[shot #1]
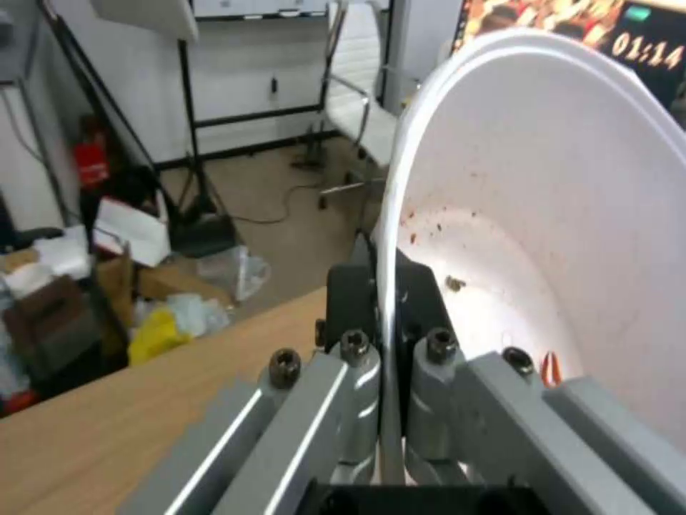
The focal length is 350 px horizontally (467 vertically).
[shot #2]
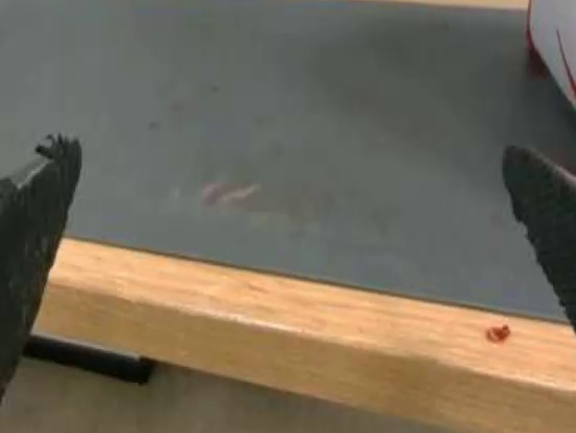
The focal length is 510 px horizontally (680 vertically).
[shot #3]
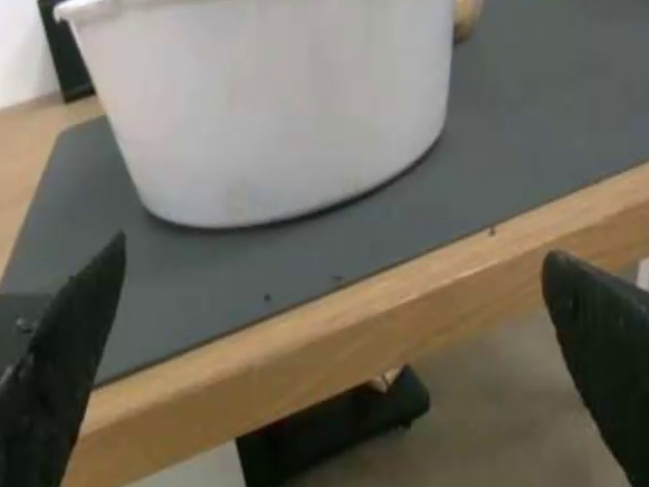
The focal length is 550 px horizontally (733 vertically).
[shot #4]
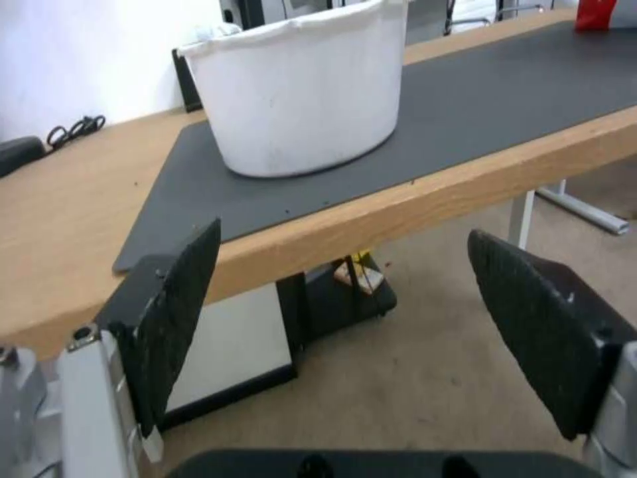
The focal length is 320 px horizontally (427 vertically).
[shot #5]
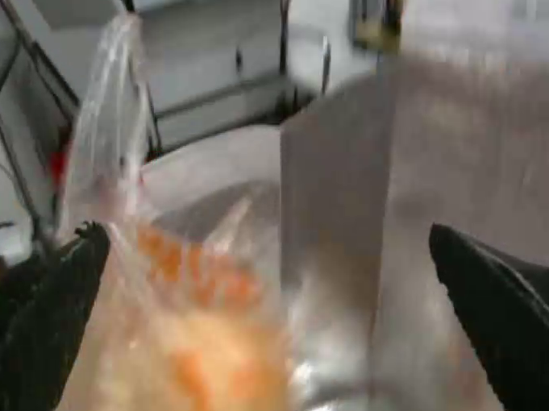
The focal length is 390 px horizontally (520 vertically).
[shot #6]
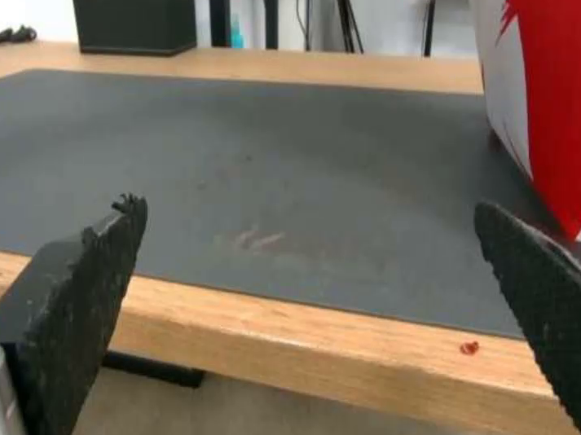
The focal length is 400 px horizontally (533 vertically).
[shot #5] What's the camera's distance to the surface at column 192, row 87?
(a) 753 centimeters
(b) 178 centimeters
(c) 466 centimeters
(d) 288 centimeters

(d)

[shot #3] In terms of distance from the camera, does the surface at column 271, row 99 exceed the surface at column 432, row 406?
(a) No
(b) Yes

(a)

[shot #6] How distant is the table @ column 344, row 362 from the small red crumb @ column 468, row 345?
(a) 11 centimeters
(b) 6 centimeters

(b)

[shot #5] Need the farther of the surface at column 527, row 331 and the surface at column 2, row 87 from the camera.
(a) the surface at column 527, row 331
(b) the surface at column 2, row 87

(b)

